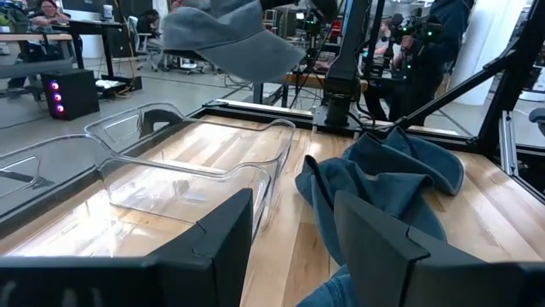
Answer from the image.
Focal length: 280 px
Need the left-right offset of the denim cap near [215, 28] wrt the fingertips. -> Left 9.3 cm
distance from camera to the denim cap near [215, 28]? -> About 37.7 cm
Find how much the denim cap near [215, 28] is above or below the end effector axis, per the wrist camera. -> Up 9.1 cm
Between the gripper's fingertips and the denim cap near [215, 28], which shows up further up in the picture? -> The denim cap near [215, 28]
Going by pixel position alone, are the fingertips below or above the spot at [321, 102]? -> Below
